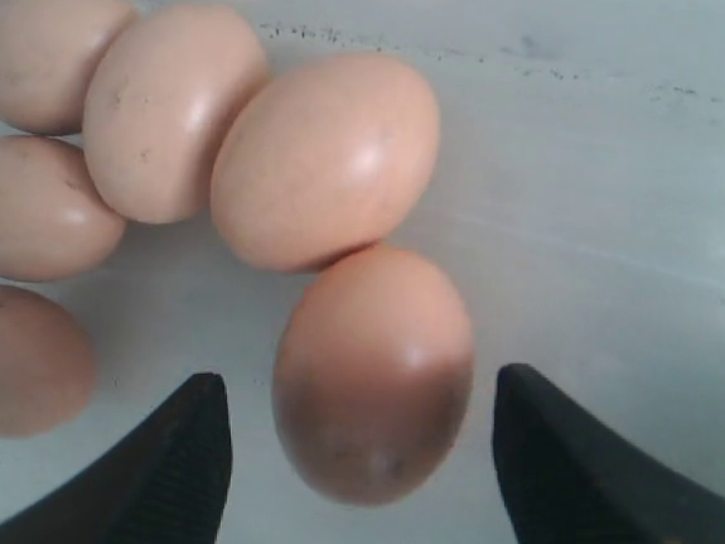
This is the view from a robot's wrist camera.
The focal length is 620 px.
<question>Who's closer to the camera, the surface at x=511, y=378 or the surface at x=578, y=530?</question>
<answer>The surface at x=578, y=530</answer>
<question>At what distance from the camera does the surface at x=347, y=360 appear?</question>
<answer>About 116 millimetres</answer>
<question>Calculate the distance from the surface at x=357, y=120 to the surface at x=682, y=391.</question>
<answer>About 94 millimetres</answer>
